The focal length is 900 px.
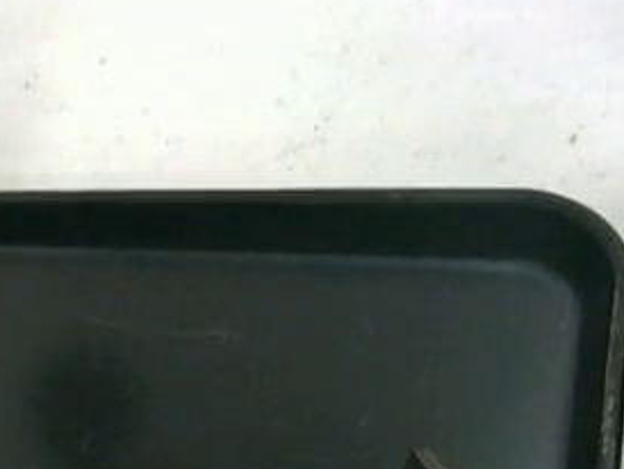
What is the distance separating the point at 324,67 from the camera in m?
0.420

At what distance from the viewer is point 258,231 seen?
1.175ft

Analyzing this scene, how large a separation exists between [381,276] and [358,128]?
0.253 ft

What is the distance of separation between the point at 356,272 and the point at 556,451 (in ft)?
0.328

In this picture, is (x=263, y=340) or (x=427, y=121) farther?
(x=427, y=121)

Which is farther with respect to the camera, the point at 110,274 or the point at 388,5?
the point at 388,5

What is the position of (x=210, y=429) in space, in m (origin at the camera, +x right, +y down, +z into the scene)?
(-0.037, 0.071, 0.321)

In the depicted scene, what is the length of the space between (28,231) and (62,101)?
3.55 inches

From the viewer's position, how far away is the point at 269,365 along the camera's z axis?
0.332 meters

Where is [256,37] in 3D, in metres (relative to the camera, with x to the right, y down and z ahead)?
(-0.028, -0.093, 0.444)

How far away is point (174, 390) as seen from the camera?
1.098 feet

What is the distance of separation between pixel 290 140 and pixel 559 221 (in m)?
0.128

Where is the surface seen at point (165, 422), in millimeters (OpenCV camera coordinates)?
(-54, 70, 327)

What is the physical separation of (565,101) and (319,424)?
16.1 cm

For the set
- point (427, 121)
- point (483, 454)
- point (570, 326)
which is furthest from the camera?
point (427, 121)

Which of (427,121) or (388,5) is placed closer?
(427,121)

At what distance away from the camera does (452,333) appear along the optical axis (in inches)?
12.67

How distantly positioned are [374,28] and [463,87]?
0.059 metres

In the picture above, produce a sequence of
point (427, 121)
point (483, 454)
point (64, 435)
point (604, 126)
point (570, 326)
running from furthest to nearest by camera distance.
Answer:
1. point (427, 121)
2. point (604, 126)
3. point (64, 435)
4. point (570, 326)
5. point (483, 454)

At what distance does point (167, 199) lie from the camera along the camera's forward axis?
36.3cm

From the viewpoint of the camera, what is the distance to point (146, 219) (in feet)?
1.214

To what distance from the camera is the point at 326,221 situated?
346mm

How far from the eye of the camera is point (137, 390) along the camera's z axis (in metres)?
0.339
